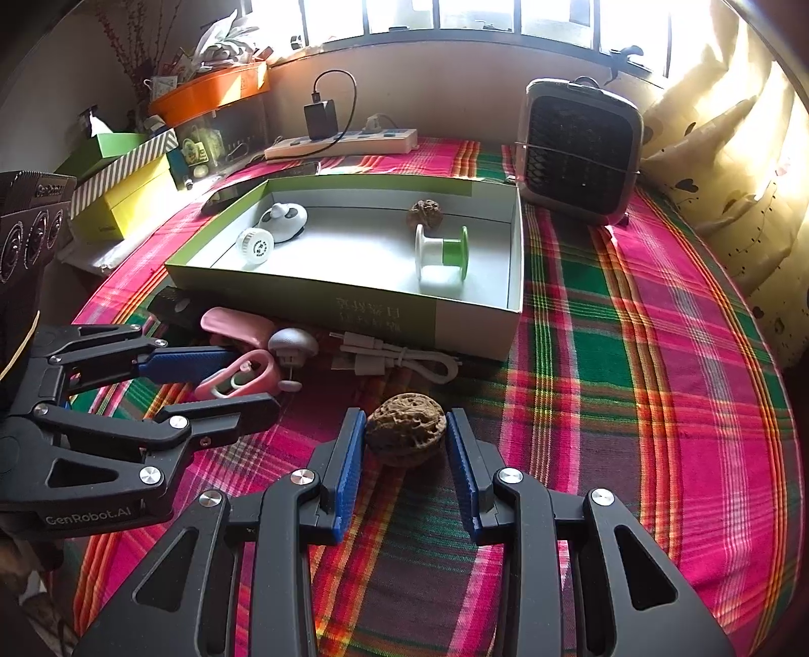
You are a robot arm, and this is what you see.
Grasp planning: width of the walnut at pixel (405, 435) in mm? Answer in JSON. -> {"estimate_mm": 30}
Estimate how far from the lens the green box at pixel (353, 302) is. Give it in mm. Answer in JSON. -> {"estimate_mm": 149}
